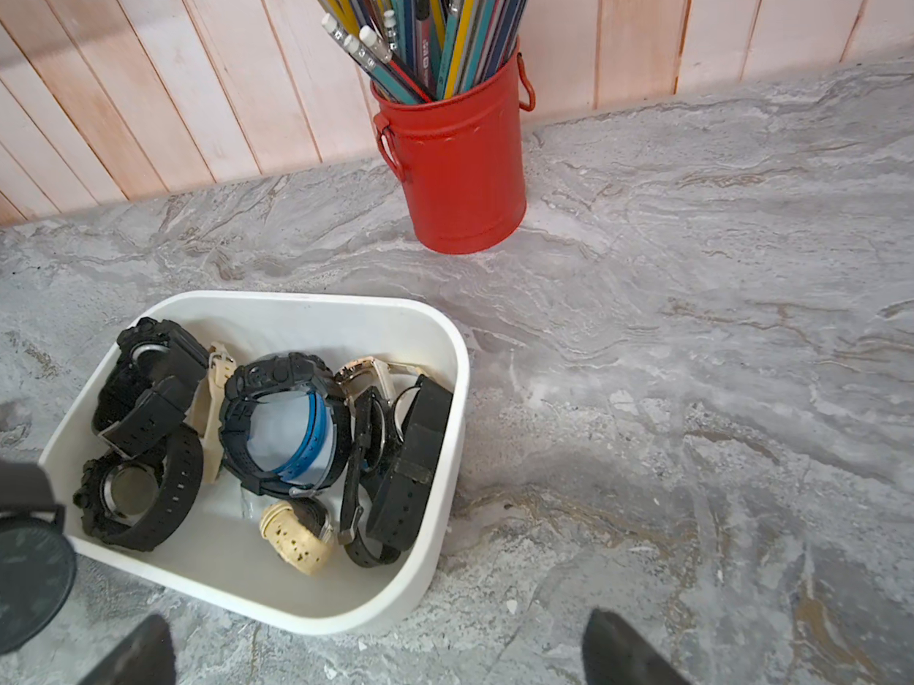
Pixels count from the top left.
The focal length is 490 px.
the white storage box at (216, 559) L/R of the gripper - left
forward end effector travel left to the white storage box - 0.153m
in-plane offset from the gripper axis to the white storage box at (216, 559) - left by 0.104m / down by 0.144m
